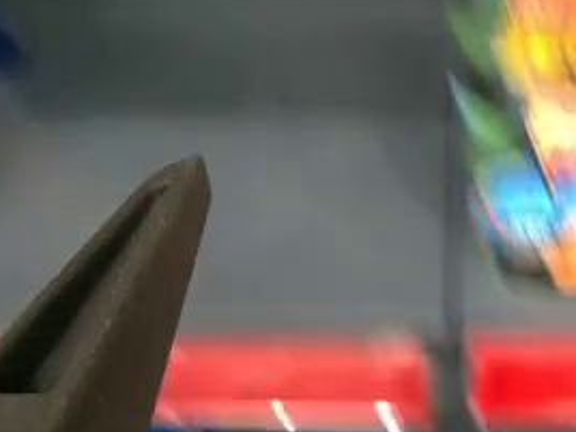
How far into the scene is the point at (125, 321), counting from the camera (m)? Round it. 0.09 metres
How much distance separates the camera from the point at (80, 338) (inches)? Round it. 4 inches
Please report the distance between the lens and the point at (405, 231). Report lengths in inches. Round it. 13 inches
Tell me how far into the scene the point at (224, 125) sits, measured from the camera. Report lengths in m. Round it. 0.41 metres
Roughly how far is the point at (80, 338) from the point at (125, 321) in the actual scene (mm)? 6 millimetres
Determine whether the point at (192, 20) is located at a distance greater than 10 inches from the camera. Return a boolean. true
